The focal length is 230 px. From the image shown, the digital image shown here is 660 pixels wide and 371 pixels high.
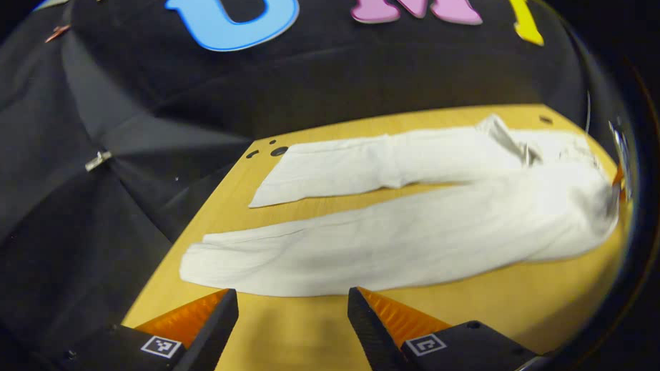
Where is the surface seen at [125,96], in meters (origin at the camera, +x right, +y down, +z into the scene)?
(-0.602, -0.324, 0.433)

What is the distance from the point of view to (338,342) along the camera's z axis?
0.567 feet

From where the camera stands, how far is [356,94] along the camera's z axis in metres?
0.563

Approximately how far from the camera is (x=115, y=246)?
0.452 m

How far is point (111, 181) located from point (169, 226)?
0.891 ft

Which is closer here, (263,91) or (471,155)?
(471,155)

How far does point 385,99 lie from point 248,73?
0.368m

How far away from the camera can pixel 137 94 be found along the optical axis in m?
0.455

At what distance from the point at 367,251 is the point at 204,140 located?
63.7 centimetres

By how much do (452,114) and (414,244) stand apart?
0.492 m

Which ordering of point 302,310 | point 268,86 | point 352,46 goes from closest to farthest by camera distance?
point 302,310
point 352,46
point 268,86

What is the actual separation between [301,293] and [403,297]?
11.4 centimetres

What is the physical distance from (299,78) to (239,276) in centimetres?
51.2

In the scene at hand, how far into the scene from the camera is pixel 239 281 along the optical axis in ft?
0.853

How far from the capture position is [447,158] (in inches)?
15.30

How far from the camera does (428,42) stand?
16.23 inches

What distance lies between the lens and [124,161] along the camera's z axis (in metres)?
0.493

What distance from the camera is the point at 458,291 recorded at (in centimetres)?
19.2

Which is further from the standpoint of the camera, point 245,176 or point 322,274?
point 245,176

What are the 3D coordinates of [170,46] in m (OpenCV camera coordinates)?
(-0.382, -0.415, 0.371)

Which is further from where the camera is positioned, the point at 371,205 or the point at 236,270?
the point at 371,205

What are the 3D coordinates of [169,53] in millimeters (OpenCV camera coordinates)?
(-391, -401, 386)

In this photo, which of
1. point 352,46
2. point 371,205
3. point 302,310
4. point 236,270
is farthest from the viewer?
point 352,46
